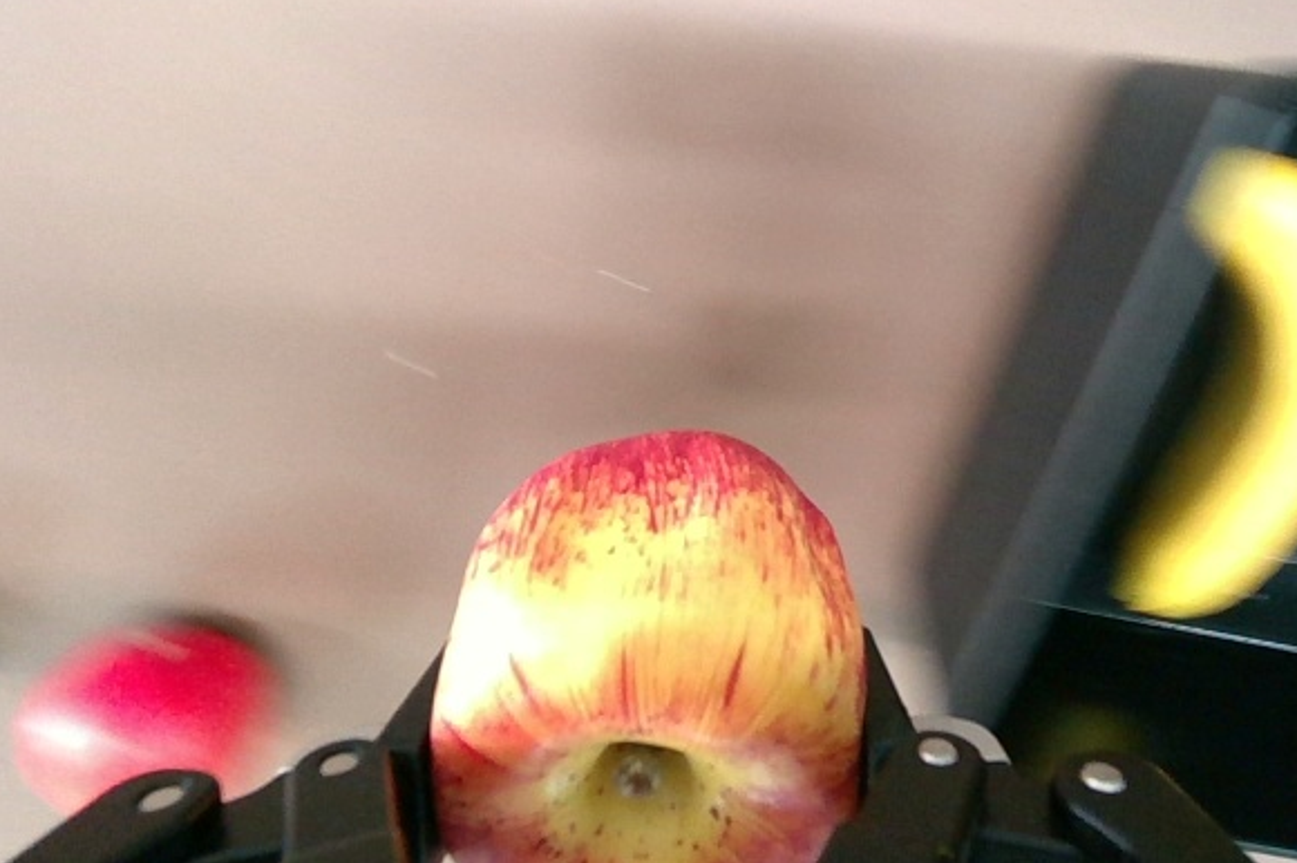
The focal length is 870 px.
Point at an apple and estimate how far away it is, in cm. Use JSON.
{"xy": [649, 700], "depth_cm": 11.3}
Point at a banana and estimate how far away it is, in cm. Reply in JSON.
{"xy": [1284, 425], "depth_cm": 30.0}
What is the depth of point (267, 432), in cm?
34.0
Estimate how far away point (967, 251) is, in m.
0.309
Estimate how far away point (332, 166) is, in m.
0.295
